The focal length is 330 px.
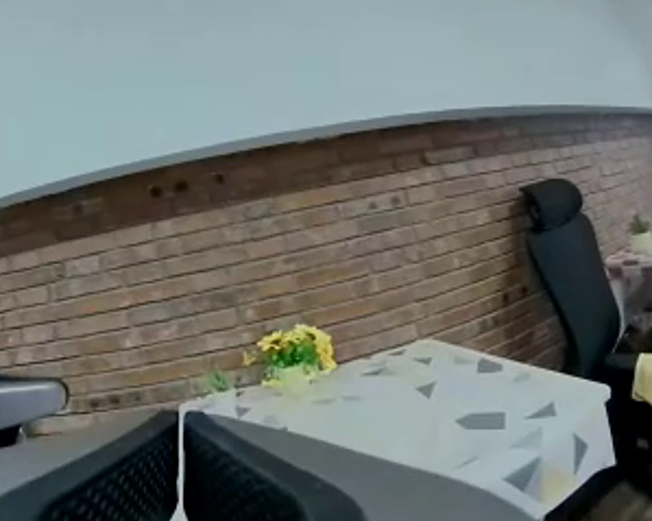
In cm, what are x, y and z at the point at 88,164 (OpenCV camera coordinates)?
(-56.8, -25.1, 64.9)

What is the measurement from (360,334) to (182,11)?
1.089 m

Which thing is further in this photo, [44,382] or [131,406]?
[131,406]

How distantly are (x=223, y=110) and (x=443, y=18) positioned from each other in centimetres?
89.2

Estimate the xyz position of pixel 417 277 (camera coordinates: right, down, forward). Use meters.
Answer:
(0.291, 0.054, 1.109)

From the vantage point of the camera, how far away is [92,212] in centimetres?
75.9

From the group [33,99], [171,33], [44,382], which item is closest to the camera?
[44,382]

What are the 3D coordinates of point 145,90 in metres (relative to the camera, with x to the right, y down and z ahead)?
(-0.436, -0.458, 0.708)

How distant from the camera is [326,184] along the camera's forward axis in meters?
1.015

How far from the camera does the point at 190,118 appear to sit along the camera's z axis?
29.55 inches

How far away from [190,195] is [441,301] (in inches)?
33.88

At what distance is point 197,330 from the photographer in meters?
0.856

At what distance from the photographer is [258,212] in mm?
935

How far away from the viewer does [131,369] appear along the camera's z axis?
30.76 inches

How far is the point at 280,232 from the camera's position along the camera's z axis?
0.955 meters

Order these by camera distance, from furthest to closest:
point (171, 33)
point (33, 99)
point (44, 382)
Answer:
point (171, 33)
point (33, 99)
point (44, 382)

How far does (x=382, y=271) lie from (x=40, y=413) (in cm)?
98.2

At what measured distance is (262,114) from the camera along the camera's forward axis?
0.819 m

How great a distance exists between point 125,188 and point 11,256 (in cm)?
41.7

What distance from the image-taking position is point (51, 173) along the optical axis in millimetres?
610

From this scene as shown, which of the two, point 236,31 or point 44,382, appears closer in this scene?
point 44,382

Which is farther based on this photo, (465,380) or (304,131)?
(304,131)

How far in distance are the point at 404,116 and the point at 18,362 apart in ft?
4.510
